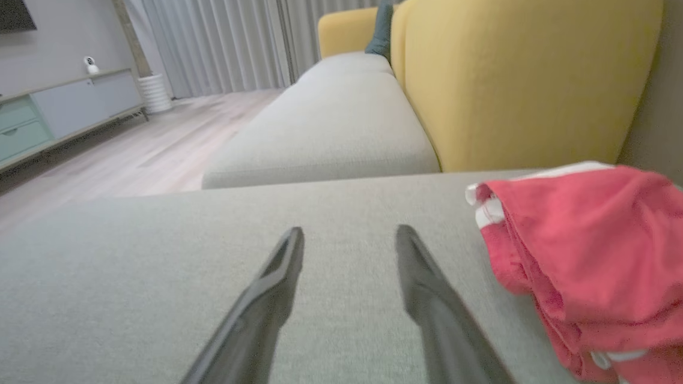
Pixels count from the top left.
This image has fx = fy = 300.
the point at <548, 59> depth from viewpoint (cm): 46.3
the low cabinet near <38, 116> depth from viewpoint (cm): 193.7
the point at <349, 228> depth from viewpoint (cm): 33.9
